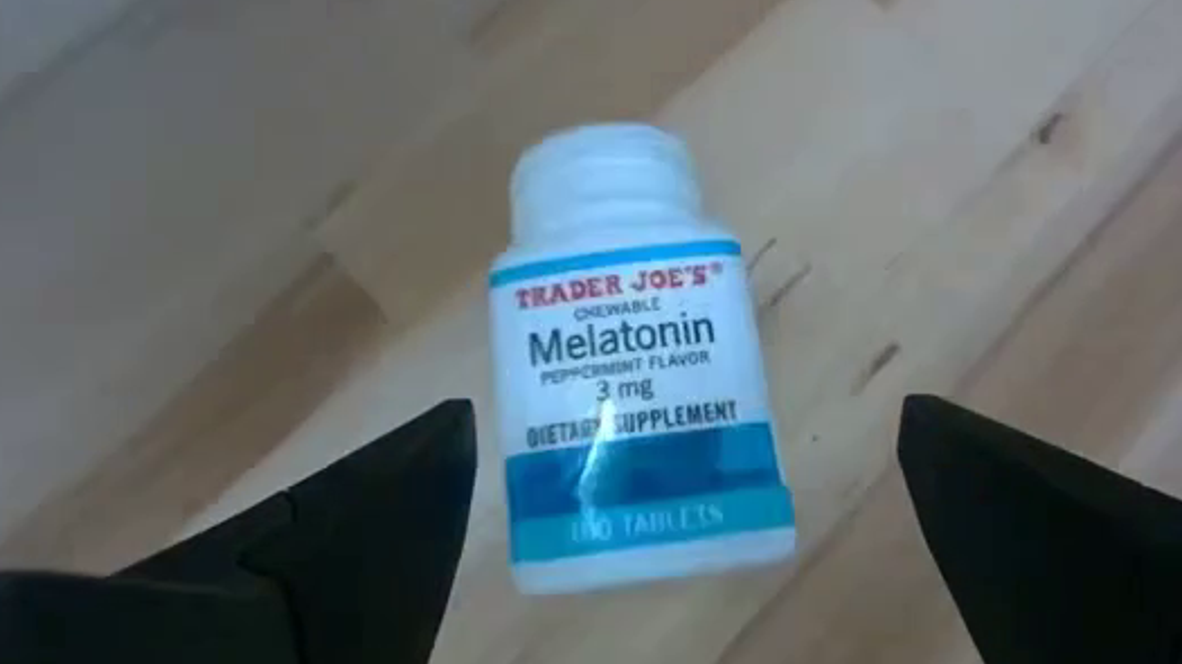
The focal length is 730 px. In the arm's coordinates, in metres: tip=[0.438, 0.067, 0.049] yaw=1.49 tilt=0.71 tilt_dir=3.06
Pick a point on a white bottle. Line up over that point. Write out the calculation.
White bottle: pixel (633, 370)
Going straight down, the gripper lands at: (683, 445)
Offset right in the picture: about -0.008 m
Offset up in the picture: about 0.013 m
Picture right, in the arm's axes = (cos(yaw), sin(yaw)) = (cos(1.49), sin(1.49)) = (0.081, 0.997)
Picture up, in the arm's axes = (-sin(yaw), cos(yaw)) = (-0.997, 0.081)
Move = offset right * picture right + offset up * picture up = -0.008 * (0.081, 0.997) + 0.013 * (-0.997, 0.081) = (-0.014, -0.007) m
New position = tip + move = (0.438, 0.067) + (-0.014, -0.007) = (0.424, 0.060) m
Length of the move = sqrt((-0.014)^2 + (-0.007)^2) = 0.016 m
Already lined up (within 0.02 m)? 0.016 < 0.02, so yes
